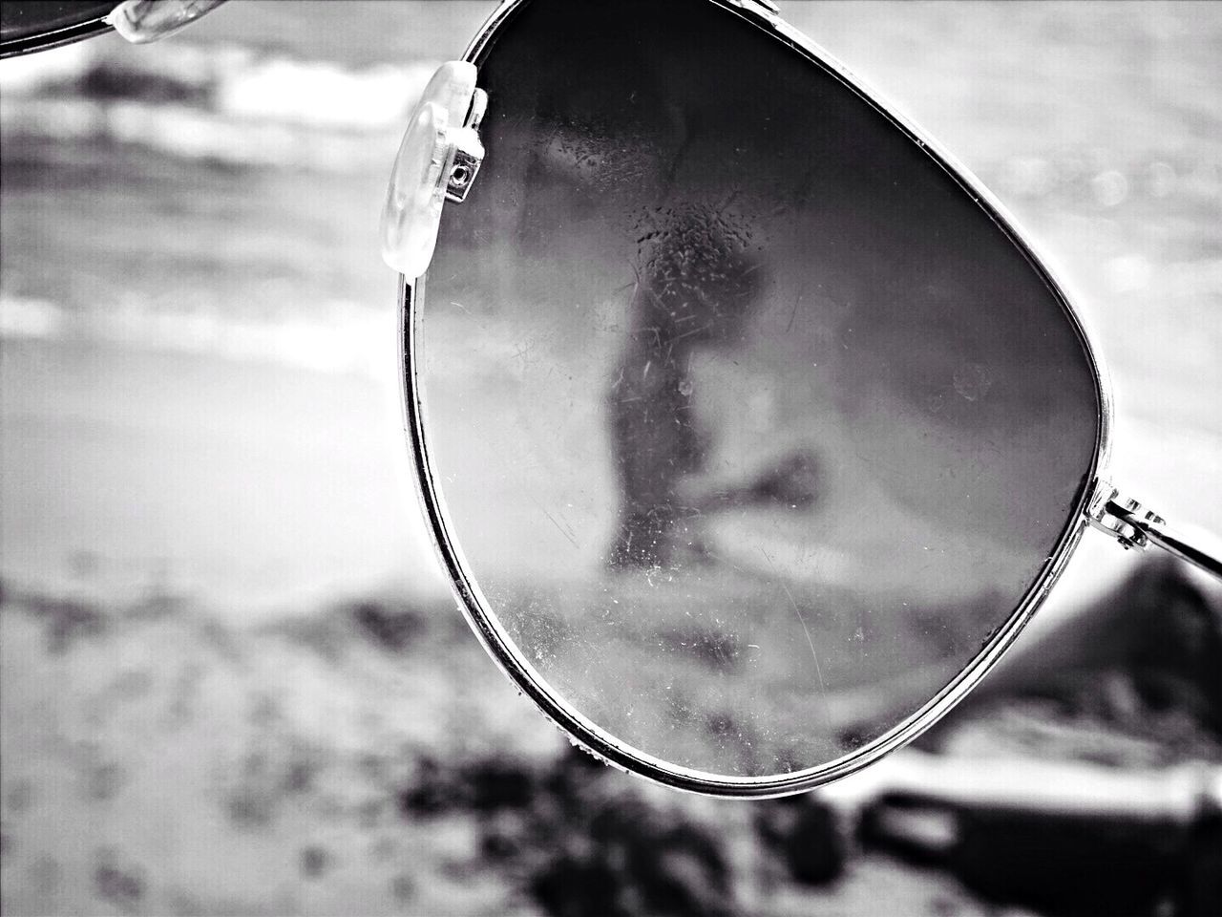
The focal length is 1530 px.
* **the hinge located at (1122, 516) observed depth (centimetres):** 11
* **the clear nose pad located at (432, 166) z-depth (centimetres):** 11
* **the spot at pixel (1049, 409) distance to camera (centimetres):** 11
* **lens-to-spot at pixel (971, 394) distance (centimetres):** 11
